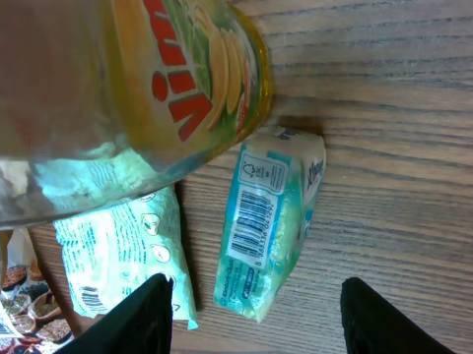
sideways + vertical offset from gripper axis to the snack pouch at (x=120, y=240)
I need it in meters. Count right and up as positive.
(-0.079, -0.034)
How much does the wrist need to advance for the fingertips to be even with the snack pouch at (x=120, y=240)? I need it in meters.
0.071
